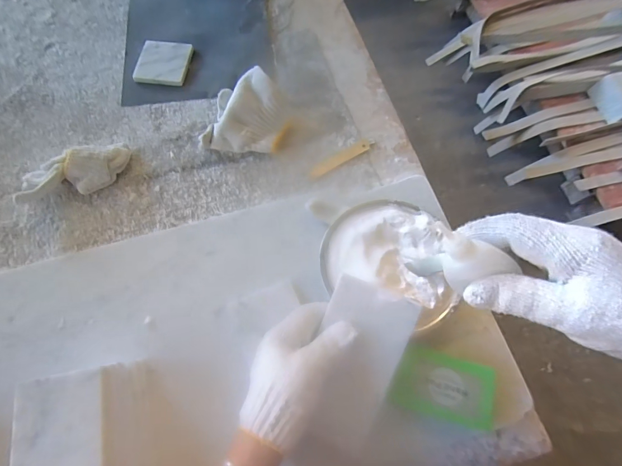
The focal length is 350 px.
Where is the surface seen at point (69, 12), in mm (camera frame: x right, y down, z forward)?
(-407, -372, 556)

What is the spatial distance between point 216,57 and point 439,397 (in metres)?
0.542

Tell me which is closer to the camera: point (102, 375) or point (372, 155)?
point (102, 375)

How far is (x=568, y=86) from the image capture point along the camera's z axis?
1.363 meters

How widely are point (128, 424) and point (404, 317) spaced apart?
271mm

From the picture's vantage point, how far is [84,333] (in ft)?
1.246

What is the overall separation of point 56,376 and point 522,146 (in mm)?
1634

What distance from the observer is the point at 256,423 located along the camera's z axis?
280 millimetres

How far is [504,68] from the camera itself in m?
1.375

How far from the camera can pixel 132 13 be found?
56.1 centimetres

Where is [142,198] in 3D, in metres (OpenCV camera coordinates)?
(-0.226, -0.046, 0.453)

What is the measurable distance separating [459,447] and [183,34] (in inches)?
26.00

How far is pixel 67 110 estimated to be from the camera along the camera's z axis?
0.494m

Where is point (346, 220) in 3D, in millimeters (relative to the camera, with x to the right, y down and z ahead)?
(38, -14, 408)

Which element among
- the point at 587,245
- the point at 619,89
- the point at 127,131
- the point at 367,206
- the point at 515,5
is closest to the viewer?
the point at 587,245

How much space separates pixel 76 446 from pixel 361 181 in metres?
0.411

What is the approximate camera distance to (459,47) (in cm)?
143.0

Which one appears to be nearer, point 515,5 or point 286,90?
point 286,90

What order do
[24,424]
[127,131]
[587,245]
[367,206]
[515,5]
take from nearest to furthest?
[587,245]
[24,424]
[367,206]
[127,131]
[515,5]

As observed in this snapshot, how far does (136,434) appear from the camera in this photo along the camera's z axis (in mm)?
317

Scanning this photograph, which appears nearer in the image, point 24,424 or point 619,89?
point 24,424

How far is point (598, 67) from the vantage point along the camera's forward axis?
4.516ft

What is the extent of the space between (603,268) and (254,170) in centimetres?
36.9
